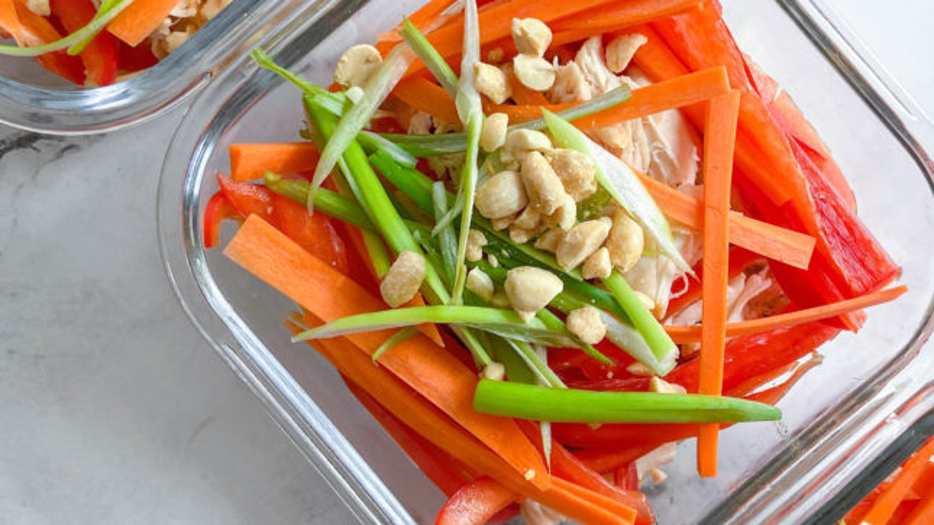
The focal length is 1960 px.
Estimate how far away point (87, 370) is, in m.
0.49
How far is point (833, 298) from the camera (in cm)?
45.3
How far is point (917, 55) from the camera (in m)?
0.50
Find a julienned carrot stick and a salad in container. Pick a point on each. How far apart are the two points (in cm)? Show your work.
Julienned carrot stick: at (716, 261), depth ≈ 43.3 cm
Salad in container: at (555, 232), depth ≈ 42.6 cm
Difference across the image ≈ 3.6 cm
Depth difference = 43.3 − 42.6 = 0.7 cm
Total distance = √(difference across the image² + depth difference²) = √(3.6² + 0.7²) = 3.7 cm
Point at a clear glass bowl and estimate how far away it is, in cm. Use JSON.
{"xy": [784, 44], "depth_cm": 48.3}
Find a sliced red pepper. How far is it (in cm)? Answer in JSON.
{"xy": [76, 16], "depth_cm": 45.3}
